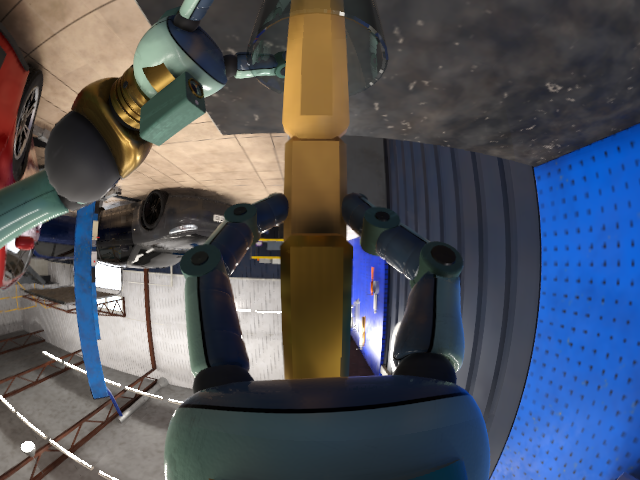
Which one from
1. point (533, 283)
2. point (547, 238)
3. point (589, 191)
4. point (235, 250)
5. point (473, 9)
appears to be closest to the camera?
point (235, 250)

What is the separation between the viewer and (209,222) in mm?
3989

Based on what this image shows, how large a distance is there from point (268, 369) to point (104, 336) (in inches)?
275.78

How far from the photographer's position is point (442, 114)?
294 millimetres

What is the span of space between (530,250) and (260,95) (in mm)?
629

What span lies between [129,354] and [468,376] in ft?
35.968

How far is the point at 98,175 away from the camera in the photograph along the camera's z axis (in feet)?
0.362

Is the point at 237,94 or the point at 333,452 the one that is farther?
the point at 237,94

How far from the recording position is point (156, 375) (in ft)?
23.834

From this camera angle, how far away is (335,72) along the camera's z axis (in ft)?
0.259

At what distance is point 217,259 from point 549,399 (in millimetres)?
629

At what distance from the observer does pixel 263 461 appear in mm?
21

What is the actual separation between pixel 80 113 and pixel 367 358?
2.098m

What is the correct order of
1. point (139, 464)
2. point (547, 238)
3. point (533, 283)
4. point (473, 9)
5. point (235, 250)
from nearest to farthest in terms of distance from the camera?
point (235, 250) < point (473, 9) < point (547, 238) < point (533, 283) < point (139, 464)

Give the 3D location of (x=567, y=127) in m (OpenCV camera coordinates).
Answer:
(0.380, -0.173, 0.233)

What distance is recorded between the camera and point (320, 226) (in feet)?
0.280

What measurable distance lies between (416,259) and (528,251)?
615 mm

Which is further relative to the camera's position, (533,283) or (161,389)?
(161,389)

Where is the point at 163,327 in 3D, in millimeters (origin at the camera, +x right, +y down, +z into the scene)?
(-5461, 3054, 7425)

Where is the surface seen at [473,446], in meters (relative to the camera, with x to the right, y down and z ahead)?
(0.022, 0.030, 0.024)

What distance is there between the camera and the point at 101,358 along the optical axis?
7122mm

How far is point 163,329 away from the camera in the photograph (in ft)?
24.345

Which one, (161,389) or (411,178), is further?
(161,389)
